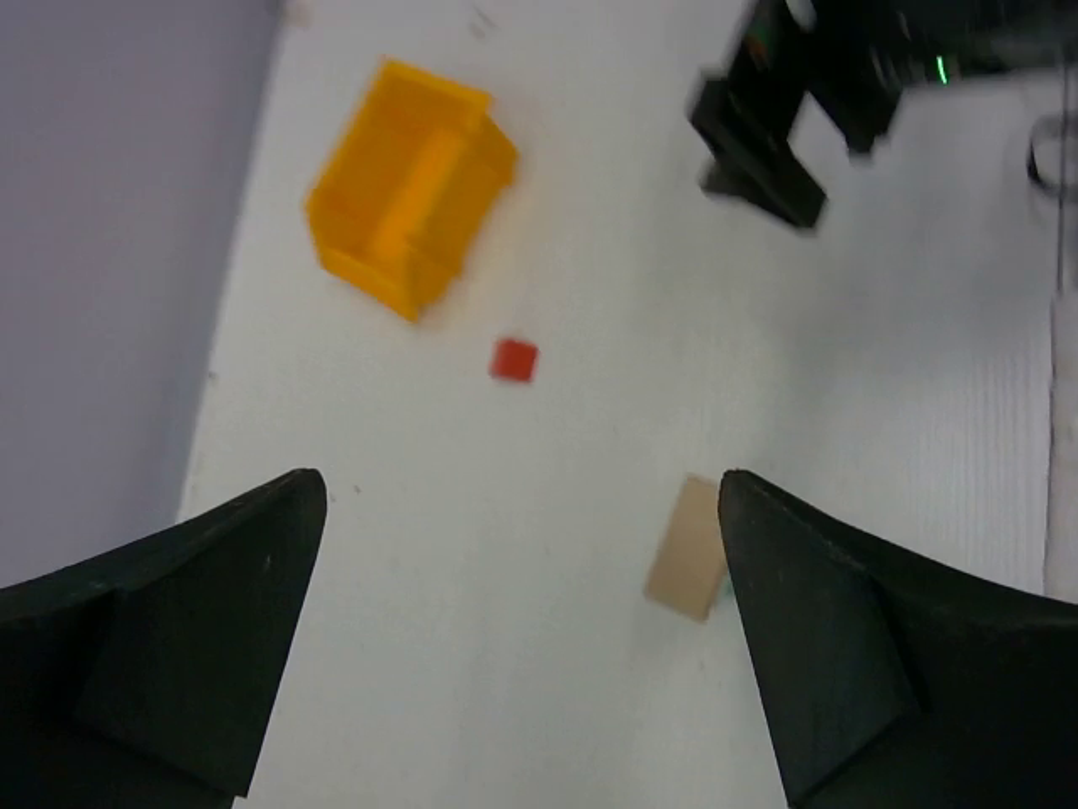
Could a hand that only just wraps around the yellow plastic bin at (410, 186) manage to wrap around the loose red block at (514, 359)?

yes

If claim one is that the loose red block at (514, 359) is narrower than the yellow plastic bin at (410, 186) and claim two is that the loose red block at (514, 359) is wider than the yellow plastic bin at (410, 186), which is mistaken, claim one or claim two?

claim two

